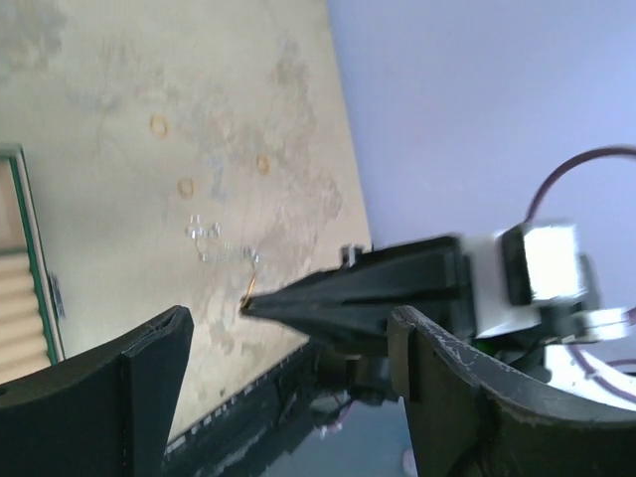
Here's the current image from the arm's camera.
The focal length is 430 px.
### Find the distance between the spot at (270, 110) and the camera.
62.2 centimetres.

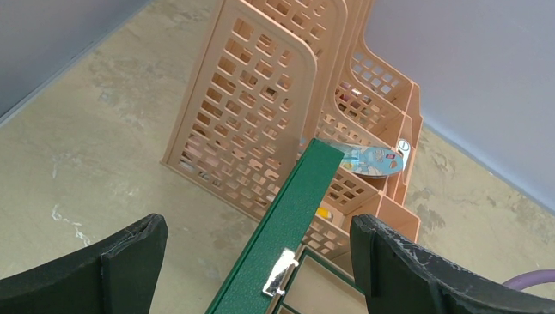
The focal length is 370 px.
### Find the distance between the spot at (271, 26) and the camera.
25.7 centimetres.

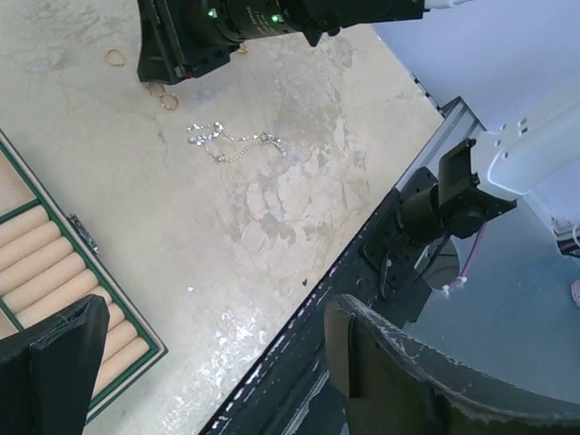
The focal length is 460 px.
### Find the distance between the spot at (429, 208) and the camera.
56.9 centimetres.

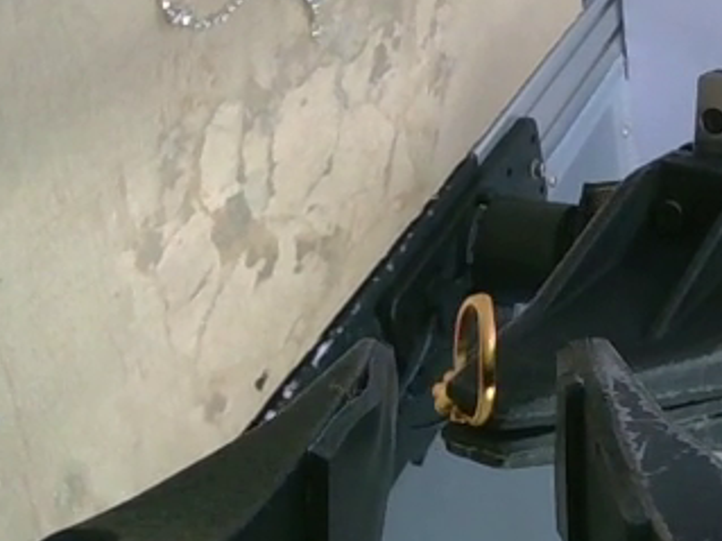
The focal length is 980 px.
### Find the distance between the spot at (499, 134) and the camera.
61.4 centimetres.

